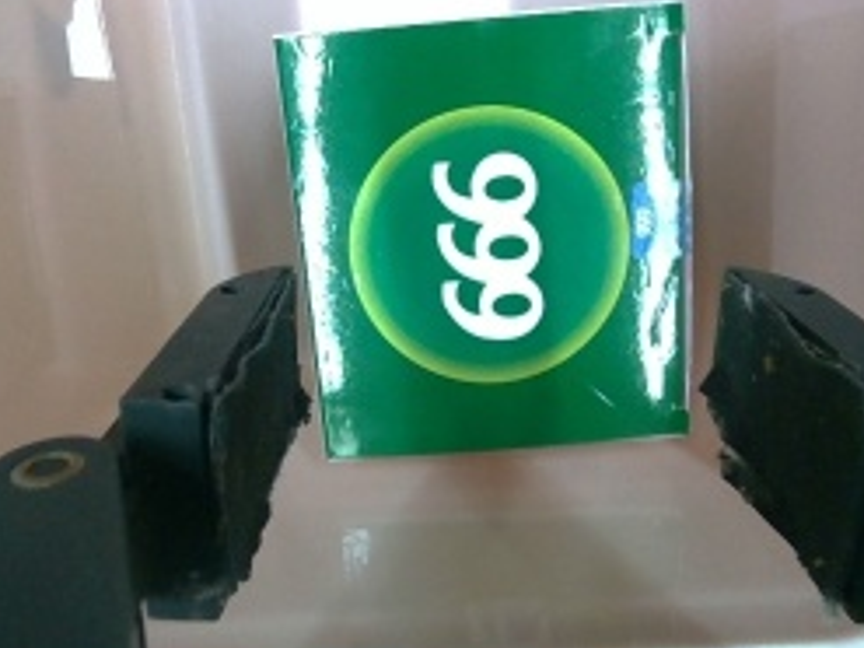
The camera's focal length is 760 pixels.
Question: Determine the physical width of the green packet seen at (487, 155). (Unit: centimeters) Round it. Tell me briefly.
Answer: The real-world width of the green packet seen at (487, 155) is close to 7 centimeters.

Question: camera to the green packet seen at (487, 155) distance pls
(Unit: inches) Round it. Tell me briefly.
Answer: The distance from the camera to the green packet seen at (487, 155) is 6 inches.

